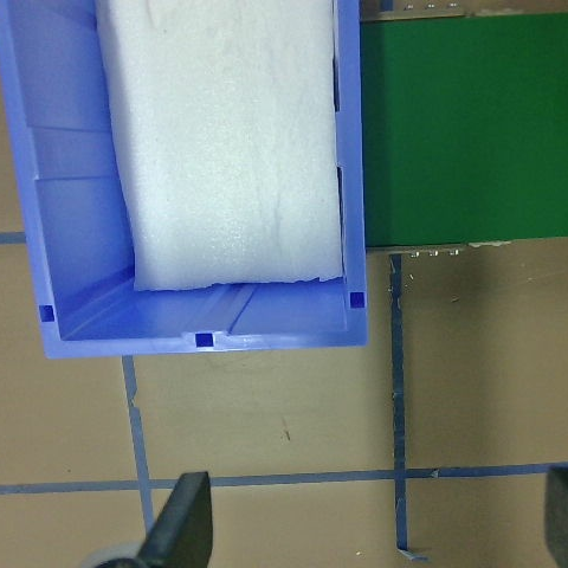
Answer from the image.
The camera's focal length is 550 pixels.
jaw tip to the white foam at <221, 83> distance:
0.333 m
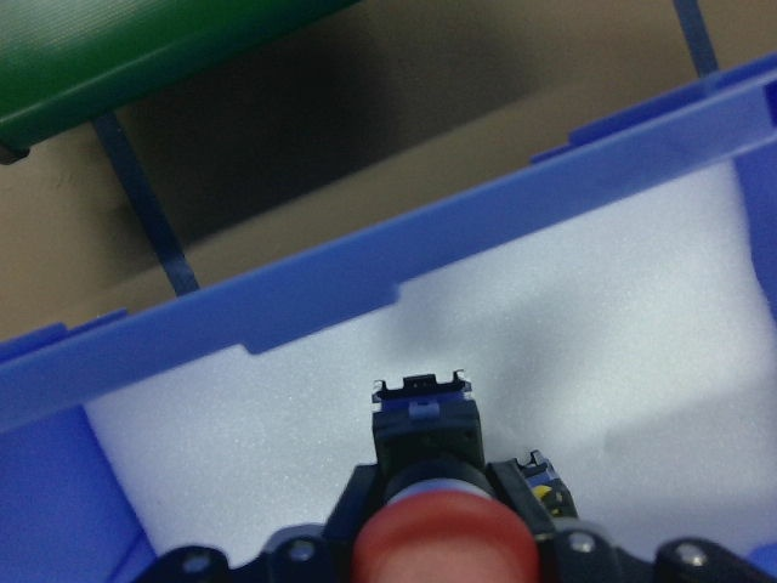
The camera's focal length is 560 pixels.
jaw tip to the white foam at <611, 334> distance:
0.108 m
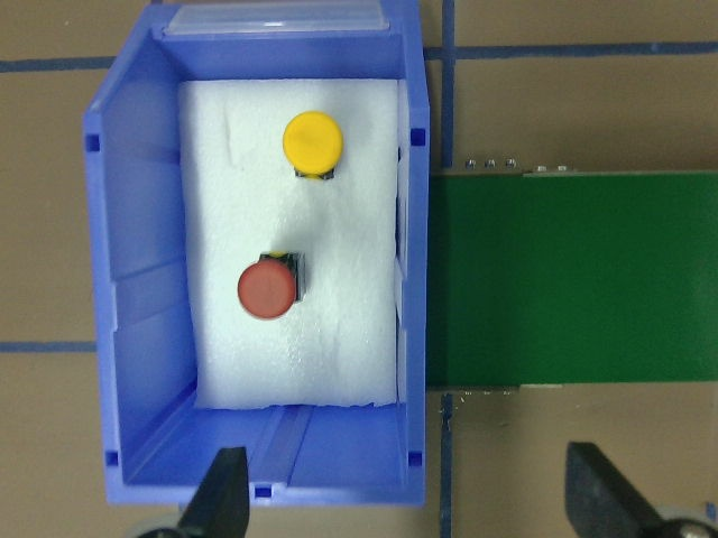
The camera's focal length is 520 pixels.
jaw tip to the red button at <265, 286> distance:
0.199 m
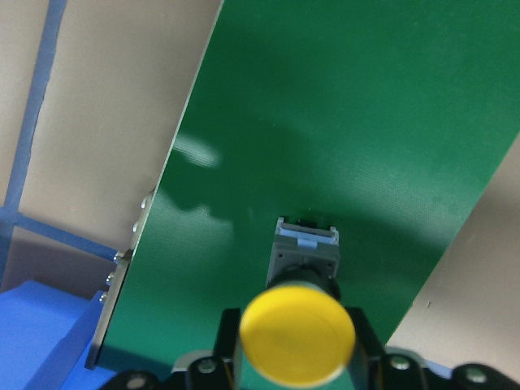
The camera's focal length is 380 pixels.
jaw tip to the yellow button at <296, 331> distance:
0.028 m
